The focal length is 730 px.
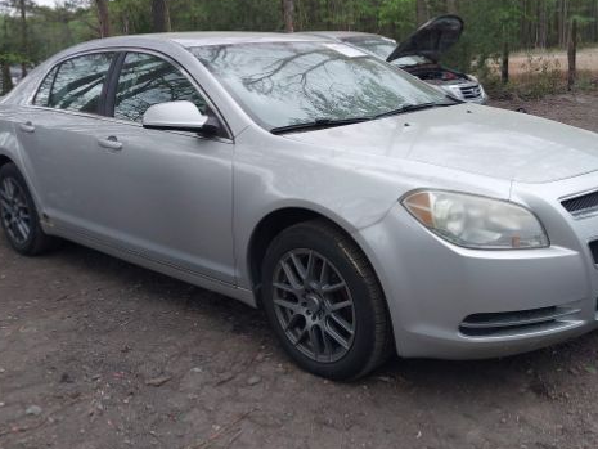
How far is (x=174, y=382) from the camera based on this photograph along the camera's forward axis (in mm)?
3564

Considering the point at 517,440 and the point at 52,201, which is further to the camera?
the point at 52,201

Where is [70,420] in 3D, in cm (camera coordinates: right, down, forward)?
(-100, 86, 328)

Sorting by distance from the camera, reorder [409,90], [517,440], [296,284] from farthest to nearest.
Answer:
[409,90], [296,284], [517,440]

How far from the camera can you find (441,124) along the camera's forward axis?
3833 mm

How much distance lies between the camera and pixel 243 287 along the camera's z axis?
3.77m

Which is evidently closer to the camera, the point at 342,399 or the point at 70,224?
the point at 342,399

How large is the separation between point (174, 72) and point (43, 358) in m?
1.71

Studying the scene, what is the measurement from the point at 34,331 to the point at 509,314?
2.71 metres

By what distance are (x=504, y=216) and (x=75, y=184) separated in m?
2.95

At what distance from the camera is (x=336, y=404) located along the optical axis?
10.7 ft

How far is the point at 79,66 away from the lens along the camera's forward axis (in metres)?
5.06

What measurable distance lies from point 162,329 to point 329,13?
29.0 meters

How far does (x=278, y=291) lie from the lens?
3592 mm

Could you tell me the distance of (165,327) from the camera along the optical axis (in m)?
4.20

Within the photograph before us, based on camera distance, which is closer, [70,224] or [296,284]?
[296,284]

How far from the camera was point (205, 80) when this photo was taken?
13.0 feet

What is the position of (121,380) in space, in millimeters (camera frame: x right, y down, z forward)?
(-860, 755, 3610)

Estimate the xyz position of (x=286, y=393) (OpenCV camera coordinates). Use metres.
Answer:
(-0.06, 0.78, 3.39)

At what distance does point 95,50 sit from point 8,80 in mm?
10738

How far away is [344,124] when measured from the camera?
3.80 metres

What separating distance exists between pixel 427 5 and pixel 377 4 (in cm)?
1048

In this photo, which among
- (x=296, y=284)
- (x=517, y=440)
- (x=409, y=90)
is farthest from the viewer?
(x=409, y=90)
